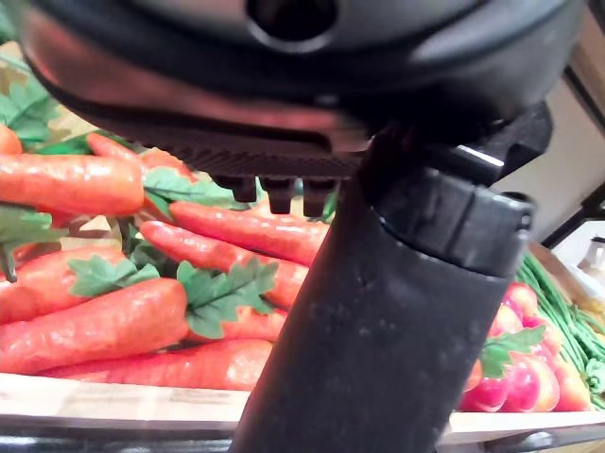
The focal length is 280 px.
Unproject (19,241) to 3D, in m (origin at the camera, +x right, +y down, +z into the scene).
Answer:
(-0.164, 0.000, 0.155)

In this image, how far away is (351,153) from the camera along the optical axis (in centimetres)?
6.1

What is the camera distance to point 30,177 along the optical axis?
163 millimetres

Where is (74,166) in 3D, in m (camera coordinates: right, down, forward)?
(-0.150, -0.047, 0.177)

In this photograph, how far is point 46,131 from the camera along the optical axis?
8.54 inches

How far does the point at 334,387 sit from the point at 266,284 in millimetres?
147

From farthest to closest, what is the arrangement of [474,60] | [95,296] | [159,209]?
[159,209], [95,296], [474,60]

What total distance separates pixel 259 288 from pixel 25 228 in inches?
5.35

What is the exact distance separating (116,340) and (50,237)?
0.08 meters

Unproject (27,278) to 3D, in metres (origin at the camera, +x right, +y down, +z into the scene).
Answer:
(-0.150, 0.020, 0.147)

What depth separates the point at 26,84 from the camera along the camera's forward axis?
0.706 feet

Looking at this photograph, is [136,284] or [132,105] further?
[136,284]

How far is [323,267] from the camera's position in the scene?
0.193 ft

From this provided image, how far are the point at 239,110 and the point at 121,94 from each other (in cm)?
1.9

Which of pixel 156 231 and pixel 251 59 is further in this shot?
pixel 156 231

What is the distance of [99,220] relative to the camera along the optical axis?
197mm

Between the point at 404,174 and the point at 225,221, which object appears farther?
the point at 225,221

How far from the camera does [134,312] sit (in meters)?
0.16

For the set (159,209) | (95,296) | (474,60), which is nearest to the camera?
(474,60)

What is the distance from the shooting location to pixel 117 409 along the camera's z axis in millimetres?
129

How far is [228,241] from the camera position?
0.739ft

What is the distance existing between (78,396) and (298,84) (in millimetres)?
157

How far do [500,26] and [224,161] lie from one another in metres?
0.06
